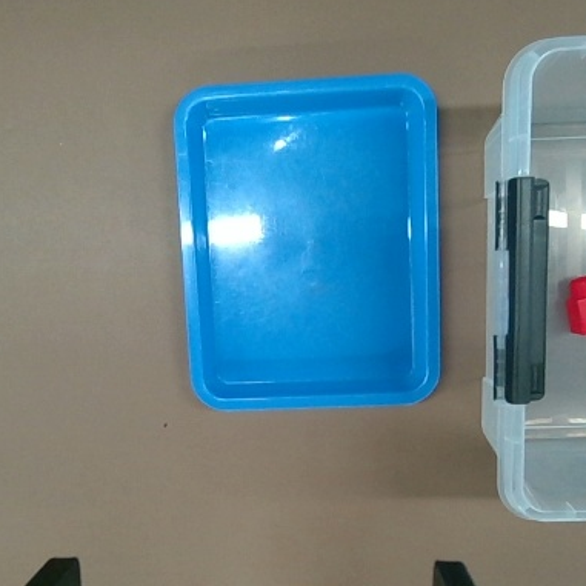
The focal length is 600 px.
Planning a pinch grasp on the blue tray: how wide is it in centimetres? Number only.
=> 26.5
